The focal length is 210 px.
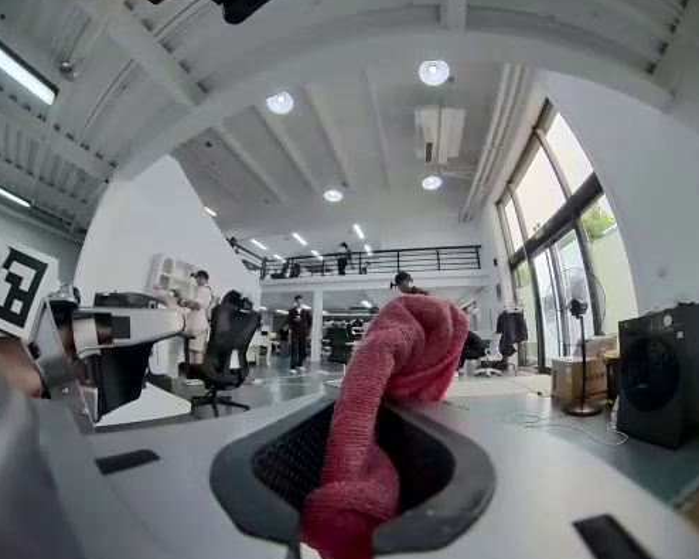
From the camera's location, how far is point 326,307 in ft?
23.887

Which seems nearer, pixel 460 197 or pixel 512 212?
pixel 512 212

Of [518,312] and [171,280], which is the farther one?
[518,312]

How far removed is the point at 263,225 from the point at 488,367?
8211 millimetres

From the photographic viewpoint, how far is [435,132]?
390.2 centimetres

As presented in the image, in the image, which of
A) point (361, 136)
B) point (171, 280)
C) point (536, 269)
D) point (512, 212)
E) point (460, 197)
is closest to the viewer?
point (171, 280)

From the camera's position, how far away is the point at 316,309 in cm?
644.1

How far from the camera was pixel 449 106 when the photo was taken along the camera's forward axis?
354.3 cm

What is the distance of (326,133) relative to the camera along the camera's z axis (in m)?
4.849

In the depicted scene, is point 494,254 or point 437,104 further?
point 494,254

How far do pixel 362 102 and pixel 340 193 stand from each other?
96.69 inches

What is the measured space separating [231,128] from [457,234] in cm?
701.9

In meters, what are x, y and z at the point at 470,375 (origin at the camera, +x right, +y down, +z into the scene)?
(2.497, 1.985, 3.789)

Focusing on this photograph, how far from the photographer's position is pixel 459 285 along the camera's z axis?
5.518 m

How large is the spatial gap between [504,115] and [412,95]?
1958 millimetres

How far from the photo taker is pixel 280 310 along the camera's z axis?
6432 mm

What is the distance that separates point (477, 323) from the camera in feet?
18.208

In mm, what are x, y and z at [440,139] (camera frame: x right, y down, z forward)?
(1965, -3099, 3995)

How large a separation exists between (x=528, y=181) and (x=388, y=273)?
13.798 ft

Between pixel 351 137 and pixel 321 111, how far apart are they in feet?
3.600

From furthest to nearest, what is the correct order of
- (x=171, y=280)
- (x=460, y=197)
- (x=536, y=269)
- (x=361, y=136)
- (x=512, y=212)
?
1. (x=460, y=197)
2. (x=361, y=136)
3. (x=512, y=212)
4. (x=536, y=269)
5. (x=171, y=280)

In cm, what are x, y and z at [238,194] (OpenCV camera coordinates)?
(-392.4, -301.2, 685.5)

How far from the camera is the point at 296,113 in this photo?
458.6cm
